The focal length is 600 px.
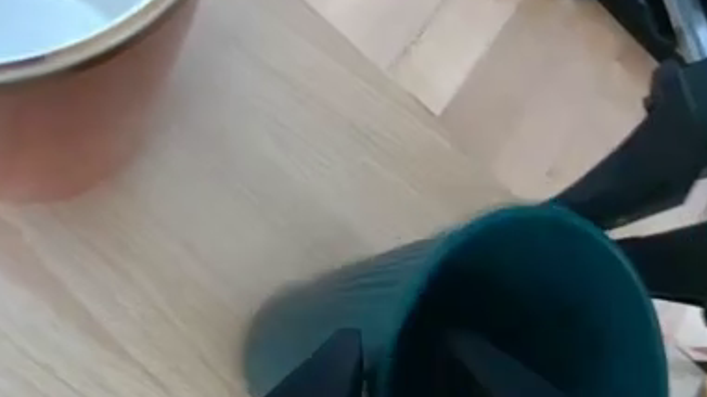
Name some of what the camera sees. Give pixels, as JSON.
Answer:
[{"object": "green cup", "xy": [578, 318]}]

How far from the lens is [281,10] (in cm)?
23.9

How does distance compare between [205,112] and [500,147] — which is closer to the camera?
[205,112]

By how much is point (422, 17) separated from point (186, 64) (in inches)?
10.24

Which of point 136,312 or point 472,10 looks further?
point 472,10

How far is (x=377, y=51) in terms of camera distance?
0.42 m

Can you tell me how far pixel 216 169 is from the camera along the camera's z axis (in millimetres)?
216

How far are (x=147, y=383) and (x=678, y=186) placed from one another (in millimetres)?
169

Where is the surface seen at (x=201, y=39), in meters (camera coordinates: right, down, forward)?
(-0.056, -0.057, 0.224)

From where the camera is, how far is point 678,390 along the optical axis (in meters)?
0.27

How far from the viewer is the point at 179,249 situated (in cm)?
20.5

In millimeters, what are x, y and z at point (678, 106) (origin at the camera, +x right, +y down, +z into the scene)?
(83, -23, 156)

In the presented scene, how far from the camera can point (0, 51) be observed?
199 millimetres

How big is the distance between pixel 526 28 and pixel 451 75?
83 millimetres

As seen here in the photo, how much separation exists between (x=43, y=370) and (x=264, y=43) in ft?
0.45

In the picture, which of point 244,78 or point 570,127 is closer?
point 244,78

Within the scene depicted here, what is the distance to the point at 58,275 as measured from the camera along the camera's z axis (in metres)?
0.19

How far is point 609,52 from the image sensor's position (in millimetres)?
502
